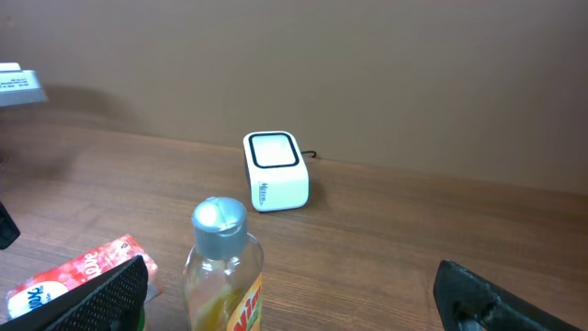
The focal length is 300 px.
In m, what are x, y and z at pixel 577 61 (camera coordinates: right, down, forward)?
(0.452, -0.163, 0.466)

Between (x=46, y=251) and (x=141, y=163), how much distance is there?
25.9cm

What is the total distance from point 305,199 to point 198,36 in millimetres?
399

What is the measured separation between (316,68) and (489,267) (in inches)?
16.56

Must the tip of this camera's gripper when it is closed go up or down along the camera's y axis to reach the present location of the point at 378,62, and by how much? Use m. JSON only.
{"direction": "up", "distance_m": 0.221}

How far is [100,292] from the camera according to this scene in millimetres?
72

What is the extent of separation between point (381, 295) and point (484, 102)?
0.41 m

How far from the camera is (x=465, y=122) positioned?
1.789 ft

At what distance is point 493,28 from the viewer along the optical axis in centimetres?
47.4

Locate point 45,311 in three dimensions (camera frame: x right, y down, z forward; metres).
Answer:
(-0.051, 0.030, 0.061)

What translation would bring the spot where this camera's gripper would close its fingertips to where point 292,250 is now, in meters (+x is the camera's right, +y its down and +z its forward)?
(0.002, 0.075, 0.287)

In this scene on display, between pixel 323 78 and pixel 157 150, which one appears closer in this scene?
pixel 323 78

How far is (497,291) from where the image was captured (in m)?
0.07

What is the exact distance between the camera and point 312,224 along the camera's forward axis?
433 millimetres

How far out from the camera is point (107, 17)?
628 millimetres

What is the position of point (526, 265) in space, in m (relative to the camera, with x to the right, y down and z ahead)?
(0.299, 0.127, 0.373)

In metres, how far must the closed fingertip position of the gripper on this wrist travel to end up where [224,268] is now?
0.09

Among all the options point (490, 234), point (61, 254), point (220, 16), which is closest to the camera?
point (61, 254)

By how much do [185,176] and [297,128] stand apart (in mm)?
245

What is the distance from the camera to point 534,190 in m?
0.55

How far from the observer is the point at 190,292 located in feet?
0.59

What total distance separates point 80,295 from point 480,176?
2.179 feet

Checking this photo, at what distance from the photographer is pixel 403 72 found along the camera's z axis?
1.751ft

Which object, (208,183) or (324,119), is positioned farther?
(324,119)

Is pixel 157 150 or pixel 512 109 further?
pixel 157 150

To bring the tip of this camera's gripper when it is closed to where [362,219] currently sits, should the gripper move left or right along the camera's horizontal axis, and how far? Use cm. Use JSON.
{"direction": "right", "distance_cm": 10.8}

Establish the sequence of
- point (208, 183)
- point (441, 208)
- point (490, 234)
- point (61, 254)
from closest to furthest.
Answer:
1. point (61, 254)
2. point (490, 234)
3. point (441, 208)
4. point (208, 183)
